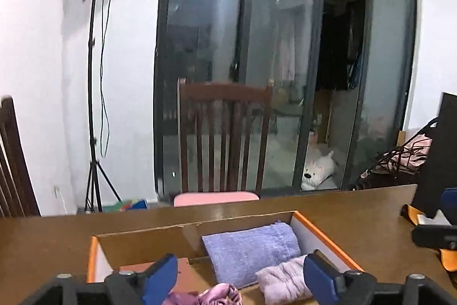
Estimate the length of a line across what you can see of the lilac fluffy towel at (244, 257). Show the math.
Physical size: about 13.6 cm
Edges: (212, 264), (299, 247)
Apparent size = sqrt((299 - 212)^2 + (264 - 247)^2) = 89 px
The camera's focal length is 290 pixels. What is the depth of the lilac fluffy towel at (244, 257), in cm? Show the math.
Distance = focal length * physical size / apparent size = 290 * 13.6 / 89 = 44.3 cm
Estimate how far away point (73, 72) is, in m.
1.403
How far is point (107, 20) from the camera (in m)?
1.338
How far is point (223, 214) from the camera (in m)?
0.586
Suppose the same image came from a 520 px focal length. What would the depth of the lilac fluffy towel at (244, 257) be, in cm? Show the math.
Distance = focal length * physical size / apparent size = 520 * 13.6 / 89 = 79.5 cm
